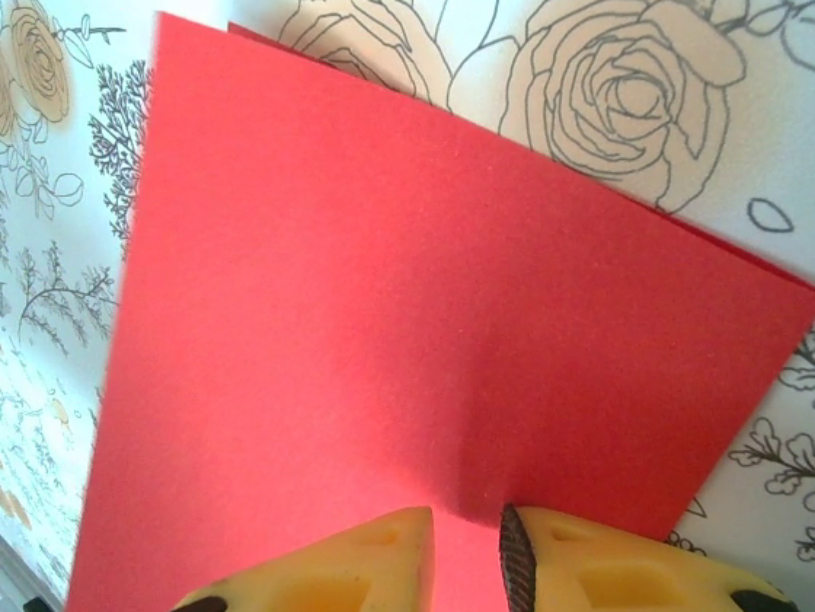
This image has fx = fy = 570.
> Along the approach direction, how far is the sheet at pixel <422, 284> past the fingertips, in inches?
0.3 inches
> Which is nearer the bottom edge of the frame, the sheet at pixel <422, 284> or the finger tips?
the finger tips
